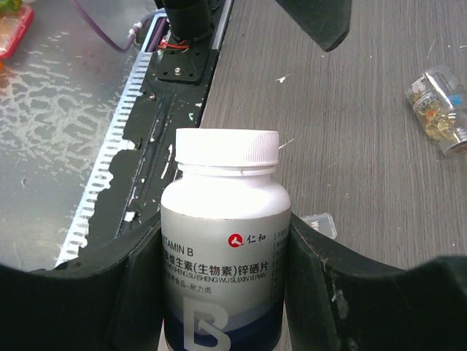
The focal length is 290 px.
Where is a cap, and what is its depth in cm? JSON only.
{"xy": [214, 148], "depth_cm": 9.2}
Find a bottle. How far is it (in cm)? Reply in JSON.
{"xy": [226, 212], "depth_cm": 9.0}
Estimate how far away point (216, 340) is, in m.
0.098
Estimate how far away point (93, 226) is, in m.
0.351
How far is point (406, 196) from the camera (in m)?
0.318
